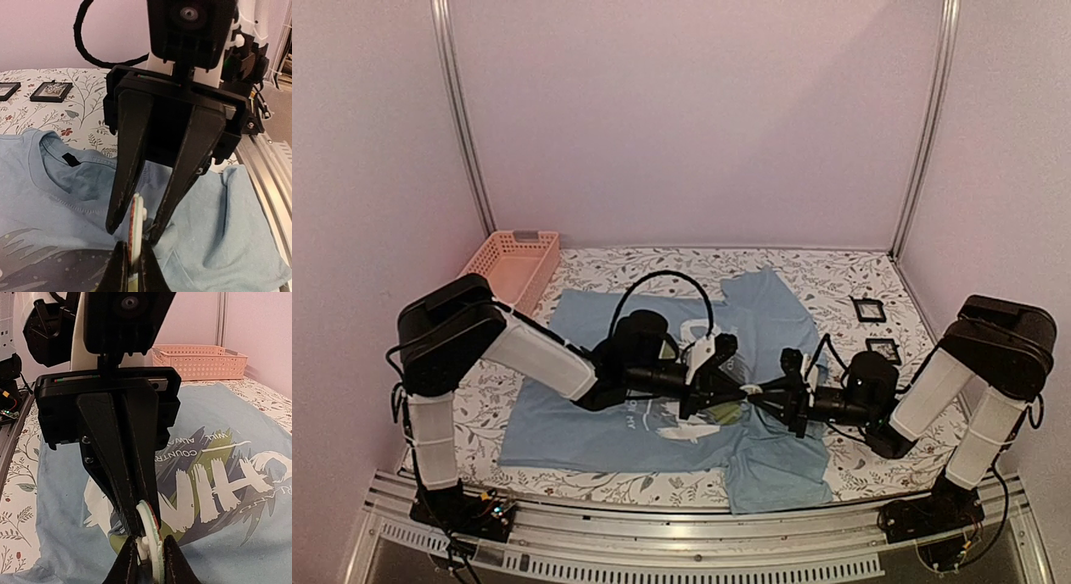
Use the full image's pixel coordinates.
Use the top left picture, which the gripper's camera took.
- In the robot's wrist image, does the tool tip move up or down to aim at the brooch at 136,228?
- Up
